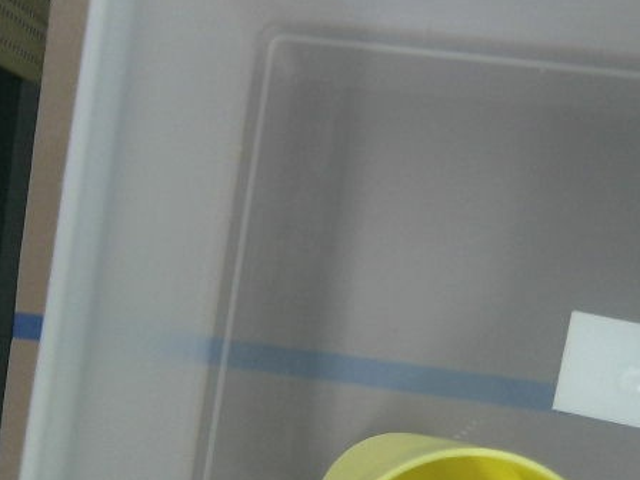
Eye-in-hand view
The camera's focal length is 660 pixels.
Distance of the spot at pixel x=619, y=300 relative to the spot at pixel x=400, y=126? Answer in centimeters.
9.8 cm
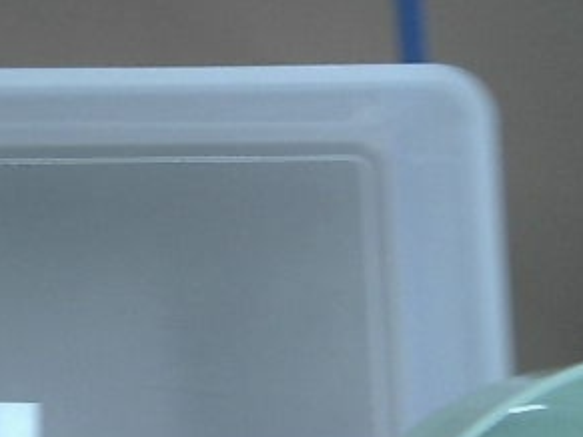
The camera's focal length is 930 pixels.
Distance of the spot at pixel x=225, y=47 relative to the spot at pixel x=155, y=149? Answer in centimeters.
4.4 cm
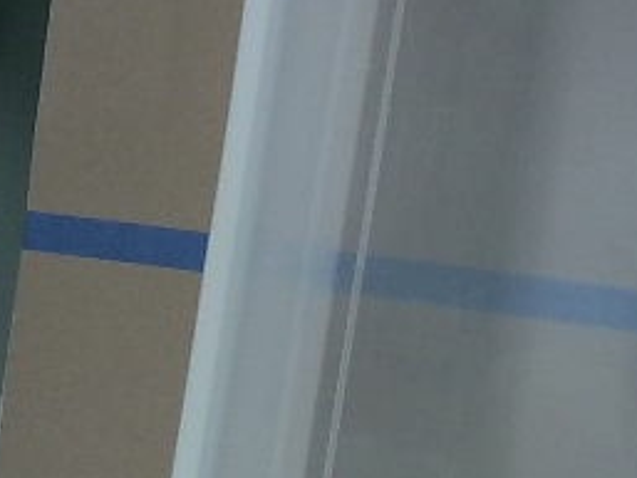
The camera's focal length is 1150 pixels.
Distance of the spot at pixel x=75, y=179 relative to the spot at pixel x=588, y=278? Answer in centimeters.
13.0 cm
